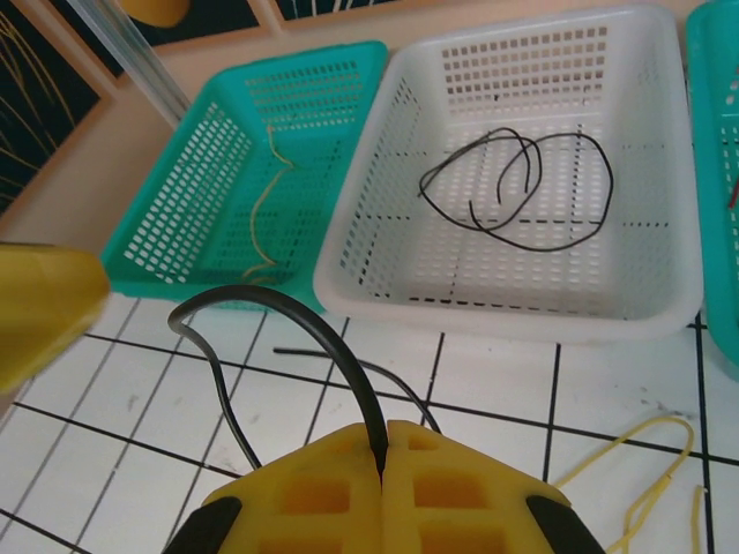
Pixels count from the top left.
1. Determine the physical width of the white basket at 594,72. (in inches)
10.4 in
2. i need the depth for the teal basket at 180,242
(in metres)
0.551 m
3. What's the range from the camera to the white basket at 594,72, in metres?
0.465 m
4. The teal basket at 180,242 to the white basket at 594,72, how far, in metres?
0.497 m
